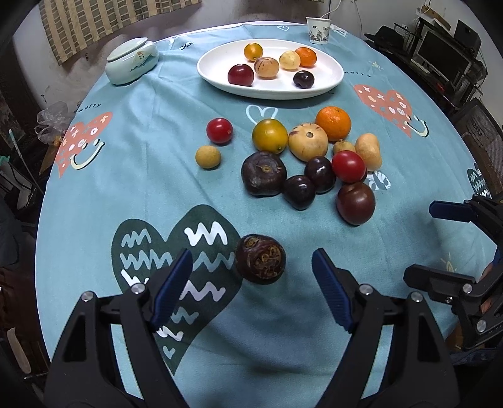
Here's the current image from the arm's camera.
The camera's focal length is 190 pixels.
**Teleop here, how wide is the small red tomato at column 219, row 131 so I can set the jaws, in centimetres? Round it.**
About 3 cm.

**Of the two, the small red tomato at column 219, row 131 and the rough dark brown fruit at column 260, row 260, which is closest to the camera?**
The rough dark brown fruit.

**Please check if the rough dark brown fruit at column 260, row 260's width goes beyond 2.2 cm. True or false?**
True.

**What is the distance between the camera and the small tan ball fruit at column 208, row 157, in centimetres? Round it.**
About 19 cm.

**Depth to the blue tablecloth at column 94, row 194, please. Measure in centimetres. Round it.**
About 19 cm.

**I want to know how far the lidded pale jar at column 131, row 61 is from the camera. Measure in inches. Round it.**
About 11 in.

